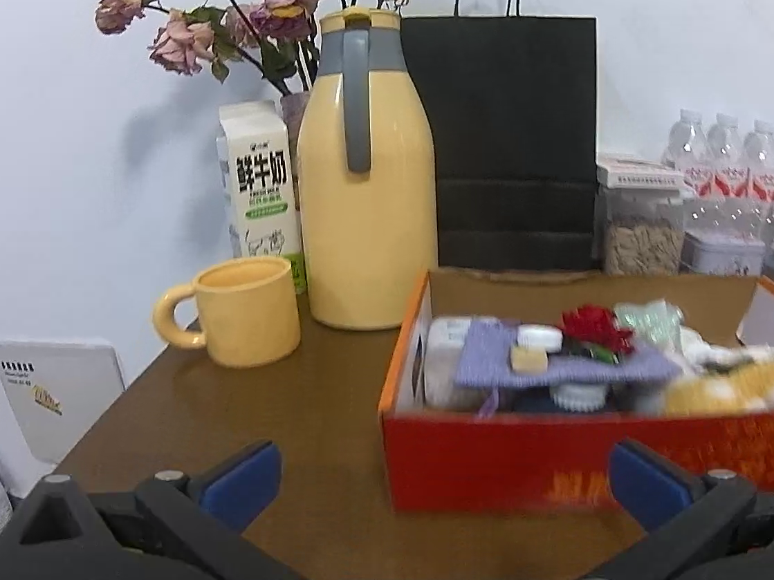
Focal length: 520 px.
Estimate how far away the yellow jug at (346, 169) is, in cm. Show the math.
Actual size ≈ 13.3 cm
Endpoints: (297, 173), (434, 164)
Size in pixels = √((434 - 297)² + (173 - 164)²) = 137 px
Depth = focal length × actual size / size in pixels = 520 × 13.3 / 137 = 50.5 cm
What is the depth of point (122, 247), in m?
0.756
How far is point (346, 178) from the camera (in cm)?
44.7
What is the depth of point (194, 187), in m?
0.715
